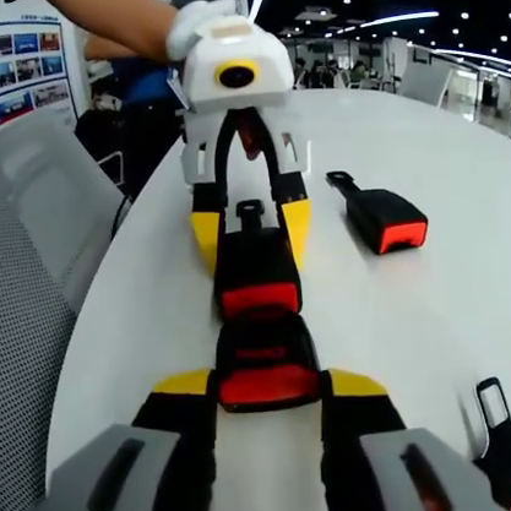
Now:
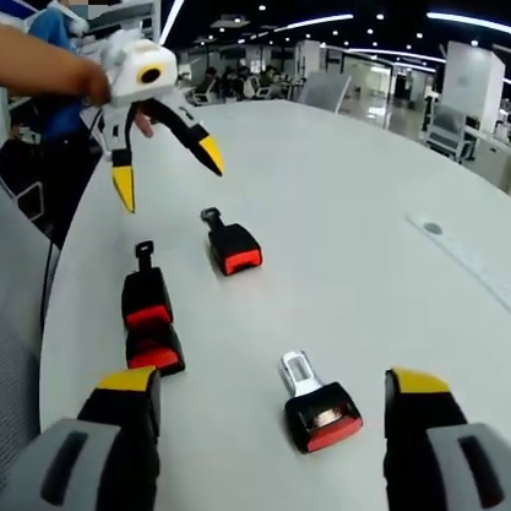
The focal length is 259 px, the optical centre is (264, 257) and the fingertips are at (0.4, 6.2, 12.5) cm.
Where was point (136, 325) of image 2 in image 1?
[239, 310]
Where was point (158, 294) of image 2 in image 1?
[279, 268]
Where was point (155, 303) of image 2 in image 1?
[273, 280]
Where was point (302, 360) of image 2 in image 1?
[497, 393]
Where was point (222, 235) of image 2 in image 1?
[368, 200]
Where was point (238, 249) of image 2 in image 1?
[398, 218]
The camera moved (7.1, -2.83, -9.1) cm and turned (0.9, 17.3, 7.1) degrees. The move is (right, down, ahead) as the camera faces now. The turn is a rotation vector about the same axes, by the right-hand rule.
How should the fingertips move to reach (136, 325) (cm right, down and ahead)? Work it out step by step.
Match in image 1: (239, 310)
Lens distortion: too large to triangulate
Depth: about 22.1 cm
Right of the camera: about -12.2 cm
Down from the camera: about 6.5 cm
From the fingertips = (right, down, depth) - fingertips = (-12.2, 6.5, 22.1) - (0.4, 6.2, 12.5) = (-12.6, 0.3, 9.6) cm
Between the fingers? no
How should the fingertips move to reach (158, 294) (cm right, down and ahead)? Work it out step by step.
Match in image 1: (279, 268)
Lens distortion: too large to triangulate
Depth: about 24.0 cm
Right of the camera: about -10.5 cm
Down from the camera: about 3.7 cm
From the fingertips = (right, down, depth) - fingertips = (-10.5, 3.7, 24.0) - (0.4, 6.2, 12.5) = (-10.9, -2.5, 11.5) cm
Between the fingers? no
